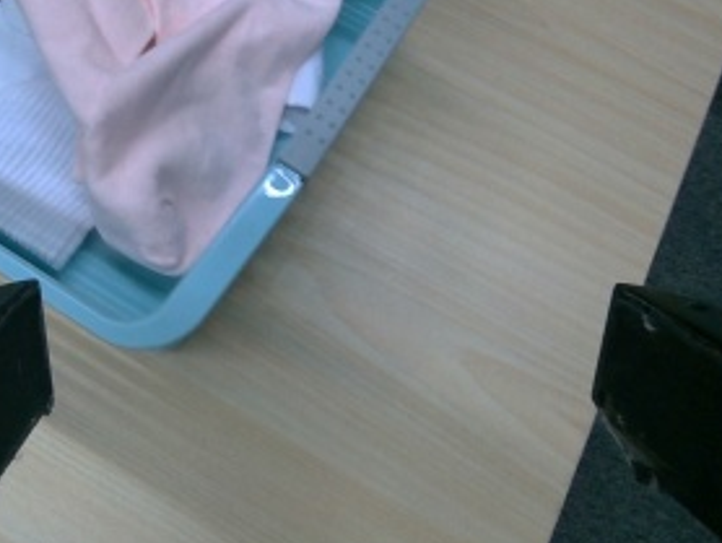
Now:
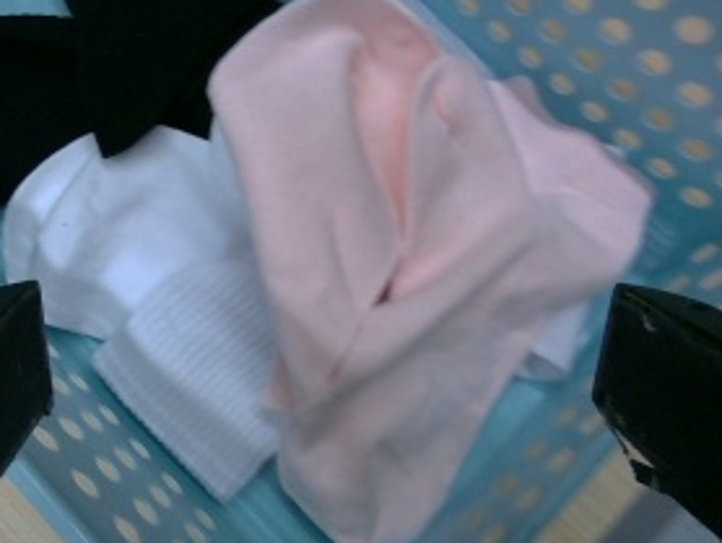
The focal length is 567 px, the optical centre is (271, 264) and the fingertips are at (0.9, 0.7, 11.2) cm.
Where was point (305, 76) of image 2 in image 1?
out of view
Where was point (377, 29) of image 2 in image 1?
out of view
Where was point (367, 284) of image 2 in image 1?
[127, 47]
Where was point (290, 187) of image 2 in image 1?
out of view
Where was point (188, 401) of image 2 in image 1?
[13, 192]
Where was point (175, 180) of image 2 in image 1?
out of view
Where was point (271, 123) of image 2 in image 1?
out of view
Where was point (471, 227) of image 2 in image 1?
[208, 6]
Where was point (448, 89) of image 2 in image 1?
out of view
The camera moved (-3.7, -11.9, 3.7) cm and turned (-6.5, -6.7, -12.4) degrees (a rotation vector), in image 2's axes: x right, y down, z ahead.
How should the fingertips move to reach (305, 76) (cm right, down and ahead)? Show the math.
Match in image 1: out of view, so can't triangulate
Estimated depth ≈ 16.9 cm
Right of the camera = (x - centre x) * depth / focal length = (305 - 271) * 16.9 / 567 = 1.0 cm
Down from the camera = (y - centre y) * depth / focal length = (76 - 264) * 16.9 / 567 = -5.6 cm
From the fingertips = (right, down, depth) - fingertips = (1.0, -5.6, 16.9) - (0.9, 0.7, 11.2) = (0.1, -6.3, 5.7) cm
Between the fingers? no
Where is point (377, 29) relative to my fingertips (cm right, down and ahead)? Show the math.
Match in image 1: out of view, so can't triangulate
Estimated depth ≈ 17.6 cm
Right of the camera = (x - centre x) * depth / focal length = (377 - 271) * 17.6 / 567 = 3.3 cm
Down from the camera = (y - centre y) * depth / focal length = (29 - 264) * 17.6 / 567 = -7.3 cm
From the fingertips = (right, down, depth) - fingertips = (3.3, -7.3, 17.6) - (0.9, 0.7, 11.2) = (2.4, -8.0, 6.4) cm
Between the fingers? no
